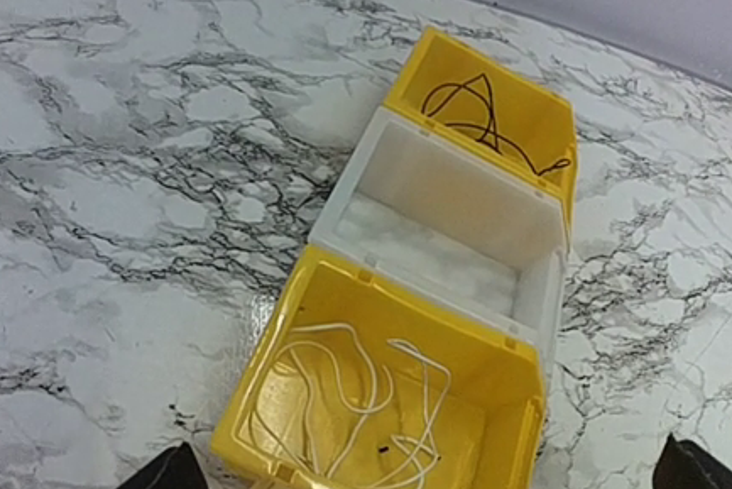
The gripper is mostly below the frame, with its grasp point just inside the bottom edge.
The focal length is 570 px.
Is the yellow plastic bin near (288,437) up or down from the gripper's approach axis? In the end effector's frame, pointing straight at the yellow plastic bin near (288,437) requires the gripper to move down.
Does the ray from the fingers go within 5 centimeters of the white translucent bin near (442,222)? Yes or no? no
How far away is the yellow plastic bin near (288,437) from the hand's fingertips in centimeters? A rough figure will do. I'd put it at 23 centimeters.
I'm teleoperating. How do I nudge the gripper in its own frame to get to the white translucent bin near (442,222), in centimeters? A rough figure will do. It's 1 centimeter to the right, 11 centimeters down and 31 centimeters forward in the gripper's frame.
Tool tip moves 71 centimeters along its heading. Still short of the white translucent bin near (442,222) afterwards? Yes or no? no
